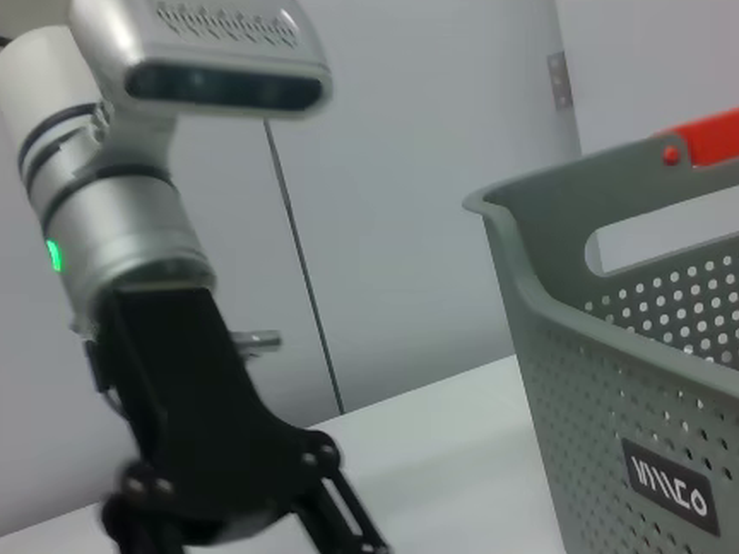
farther one between the surface at column 199, row 447 and the surface at column 418, row 277 ... The surface at column 418, row 277
the surface at column 474, row 153 distance from lens ... 880 mm
the surface at column 508, row 498 camera depth ... 638 mm
depth order the surface at column 50, row 153 vs the surface at column 630, row 33 - farther ... The surface at column 630, row 33
the surface at column 539, row 33 distance from lens ... 868 mm
the surface at column 630, row 33 distance from the surface at column 50, row 153 ... 512 mm
